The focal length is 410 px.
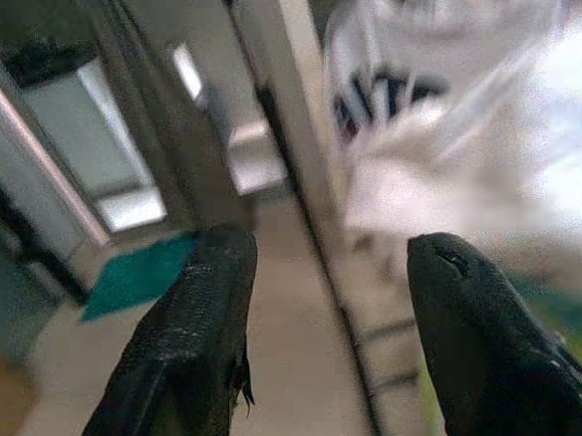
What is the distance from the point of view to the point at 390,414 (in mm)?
887

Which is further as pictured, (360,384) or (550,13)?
(360,384)

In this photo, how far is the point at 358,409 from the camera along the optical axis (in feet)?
3.01

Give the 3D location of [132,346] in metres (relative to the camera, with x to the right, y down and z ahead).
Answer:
(-0.024, 0.020, 0.062)

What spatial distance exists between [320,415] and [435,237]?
3.134ft

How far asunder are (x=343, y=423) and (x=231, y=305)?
951mm

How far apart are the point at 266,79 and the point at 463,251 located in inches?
21.66

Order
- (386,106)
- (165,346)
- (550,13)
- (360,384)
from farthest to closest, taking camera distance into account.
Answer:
(360,384), (386,106), (550,13), (165,346)

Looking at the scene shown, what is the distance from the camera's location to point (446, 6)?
1.953 feet

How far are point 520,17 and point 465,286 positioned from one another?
1.738ft

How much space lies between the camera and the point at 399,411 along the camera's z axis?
88.7cm

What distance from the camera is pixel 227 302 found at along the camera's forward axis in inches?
2.71

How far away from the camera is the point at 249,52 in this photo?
0.56m

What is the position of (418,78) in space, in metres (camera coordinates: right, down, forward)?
(0.192, -0.211, 0.605)

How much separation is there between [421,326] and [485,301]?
0.03m

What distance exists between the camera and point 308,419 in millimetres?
931

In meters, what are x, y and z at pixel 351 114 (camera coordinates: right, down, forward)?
(0.110, -0.187, 0.734)

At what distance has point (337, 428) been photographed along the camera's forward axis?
0.90m

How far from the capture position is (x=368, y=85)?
0.67 m

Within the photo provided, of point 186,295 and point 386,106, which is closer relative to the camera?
point 186,295

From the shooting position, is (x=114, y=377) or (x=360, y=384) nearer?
(x=114, y=377)

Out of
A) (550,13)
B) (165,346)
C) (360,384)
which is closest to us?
(165,346)

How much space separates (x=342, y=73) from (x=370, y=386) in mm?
691
